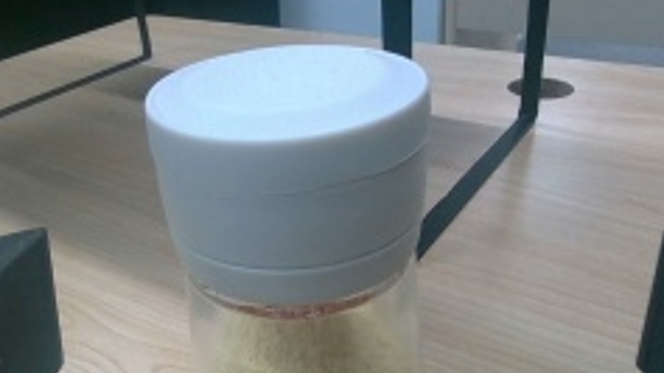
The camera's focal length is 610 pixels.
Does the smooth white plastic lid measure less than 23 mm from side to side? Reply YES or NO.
NO.

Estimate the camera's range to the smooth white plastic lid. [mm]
Approximately 108 mm.

